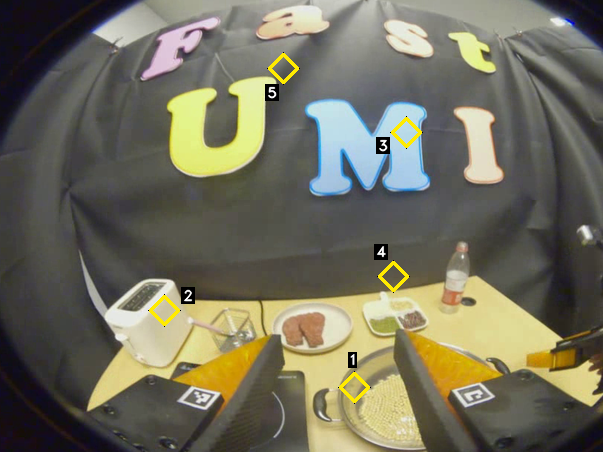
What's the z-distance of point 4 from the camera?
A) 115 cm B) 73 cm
B
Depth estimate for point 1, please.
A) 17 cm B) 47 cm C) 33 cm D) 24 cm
C
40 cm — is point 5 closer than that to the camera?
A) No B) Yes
A
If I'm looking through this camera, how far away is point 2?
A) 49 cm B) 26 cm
A
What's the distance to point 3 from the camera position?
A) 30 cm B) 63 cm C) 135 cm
B
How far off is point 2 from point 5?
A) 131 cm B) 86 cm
B
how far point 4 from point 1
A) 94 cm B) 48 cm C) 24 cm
B
